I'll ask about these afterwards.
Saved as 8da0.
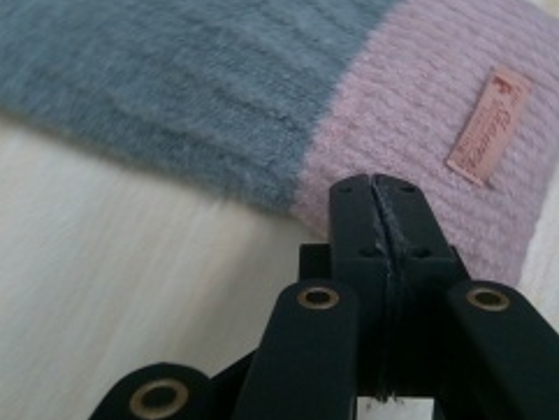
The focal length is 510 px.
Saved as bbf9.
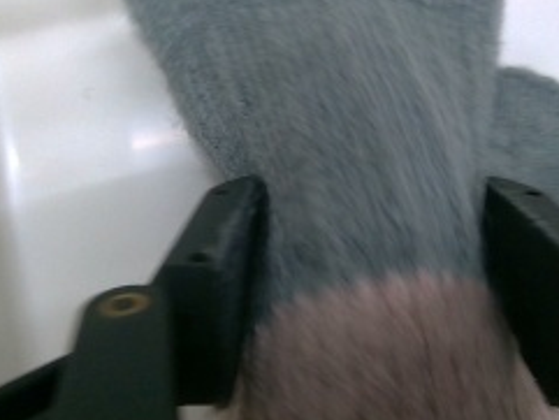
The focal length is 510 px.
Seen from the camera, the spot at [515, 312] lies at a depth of 8 centimetres.
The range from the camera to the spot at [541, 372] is 8 centimetres.
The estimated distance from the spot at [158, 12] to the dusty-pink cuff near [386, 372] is 8 centimetres.
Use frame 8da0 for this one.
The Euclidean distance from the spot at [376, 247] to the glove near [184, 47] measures 8 centimetres.
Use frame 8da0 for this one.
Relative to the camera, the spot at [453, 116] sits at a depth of 13 centimetres.
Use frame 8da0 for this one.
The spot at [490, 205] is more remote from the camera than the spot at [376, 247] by 5 centimetres.
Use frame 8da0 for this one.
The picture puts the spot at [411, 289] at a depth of 8 centimetres.
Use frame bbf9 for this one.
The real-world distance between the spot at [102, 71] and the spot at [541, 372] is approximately 13 centimetres.
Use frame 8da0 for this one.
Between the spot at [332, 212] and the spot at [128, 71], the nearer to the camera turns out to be the spot at [332, 212].
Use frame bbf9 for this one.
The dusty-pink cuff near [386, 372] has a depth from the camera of 8 centimetres.
